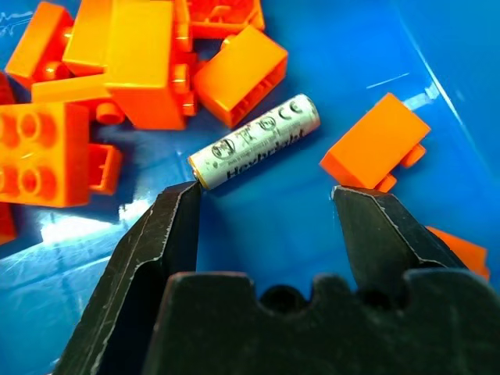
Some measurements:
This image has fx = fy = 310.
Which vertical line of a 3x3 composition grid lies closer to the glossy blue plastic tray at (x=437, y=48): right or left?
right
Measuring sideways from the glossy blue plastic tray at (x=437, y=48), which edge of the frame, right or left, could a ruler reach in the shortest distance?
right
